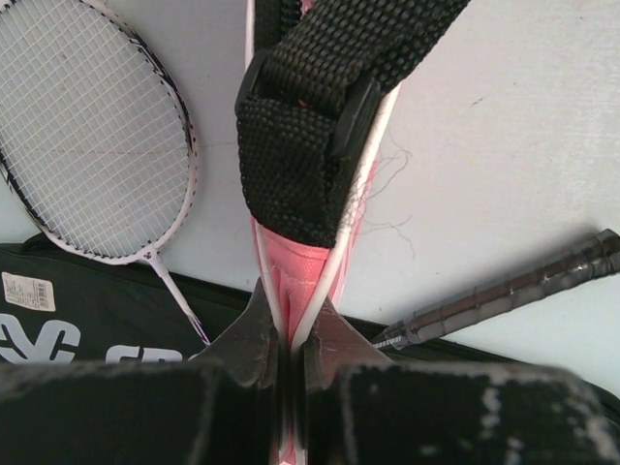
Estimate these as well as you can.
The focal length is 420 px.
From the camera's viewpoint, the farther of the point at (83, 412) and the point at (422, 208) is the point at (422, 208).
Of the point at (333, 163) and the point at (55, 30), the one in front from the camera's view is the point at (333, 163).
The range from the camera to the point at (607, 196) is 295 mm.
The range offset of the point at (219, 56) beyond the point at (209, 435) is 288 mm.
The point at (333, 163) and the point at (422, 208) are 253 mm apart.
